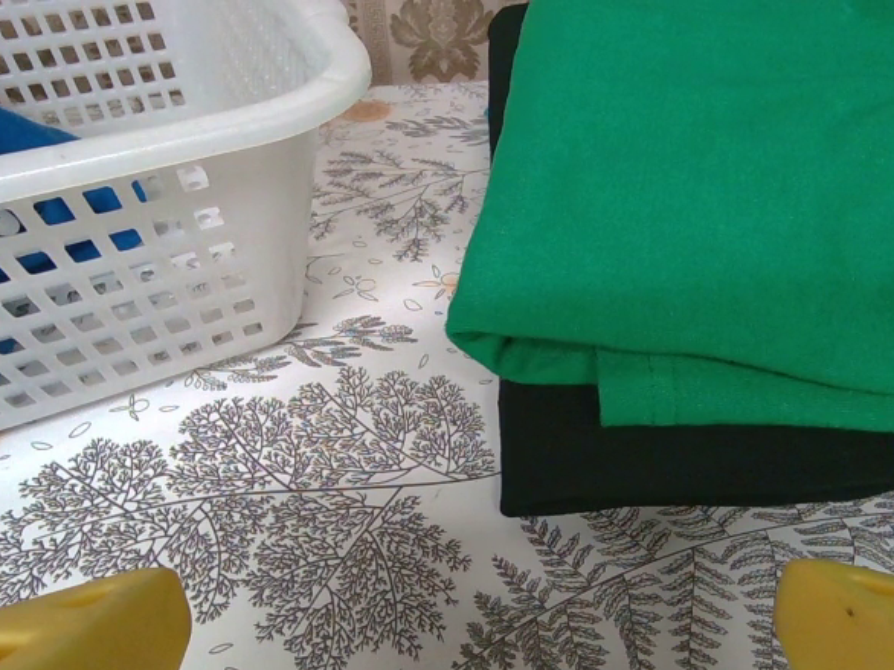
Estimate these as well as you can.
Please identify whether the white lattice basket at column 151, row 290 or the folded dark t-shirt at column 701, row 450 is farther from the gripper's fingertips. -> the white lattice basket
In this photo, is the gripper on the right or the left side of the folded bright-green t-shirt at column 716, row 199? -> left
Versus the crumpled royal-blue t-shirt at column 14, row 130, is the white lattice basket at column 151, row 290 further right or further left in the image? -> right
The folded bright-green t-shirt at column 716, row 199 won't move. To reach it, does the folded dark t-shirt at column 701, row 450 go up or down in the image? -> up
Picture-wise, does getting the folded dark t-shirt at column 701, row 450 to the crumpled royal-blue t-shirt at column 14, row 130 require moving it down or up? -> up
